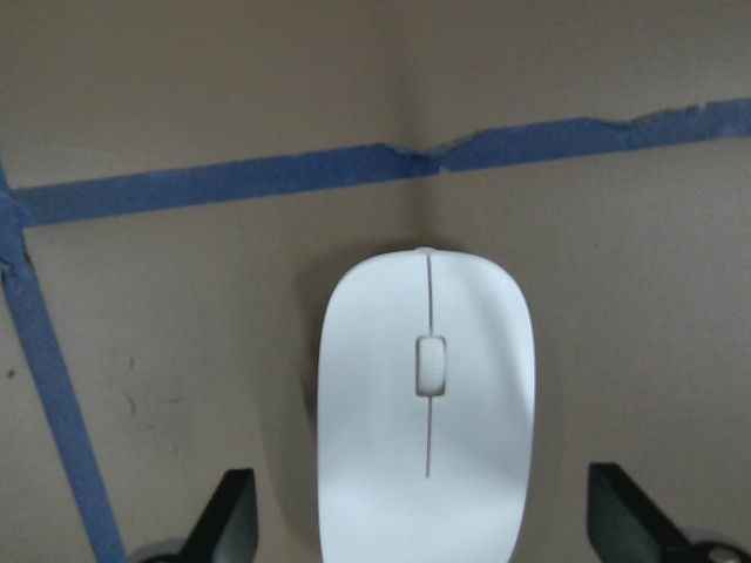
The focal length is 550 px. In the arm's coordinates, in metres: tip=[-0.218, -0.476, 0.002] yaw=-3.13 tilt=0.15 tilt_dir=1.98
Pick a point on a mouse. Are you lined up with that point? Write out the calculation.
Mouse: pixel (426, 412)
Where the gripper would land: (418, 477)
Error right in the image ≈ 0.001 m
Error up in the image ≈ 0.026 m
Image right, in the arm's axes = (cos(yaw), sin(yaw)) = (cos(-3.13), sin(-3.13)) = (-1.000, -0.012)
Image up, in the arm's axes = (-sin(yaw), cos(yaw)) = (0.012, -1.000)
Move = error right * image right + error up * image up = 0.001 * (-1.000, -0.012) + 0.026 * (0.012, -1.000) = (-0.001, -0.026) m
Goal = tip + move = (-0.218, -0.476) + (-0.001, -0.026) = (-0.219, -0.502) m
Length of the move = sqrt((-0.001)^2 + (-0.026)^2) = 0.026 m
Lined up (within 0.02 m)? 0.026 >= 0.02, so no
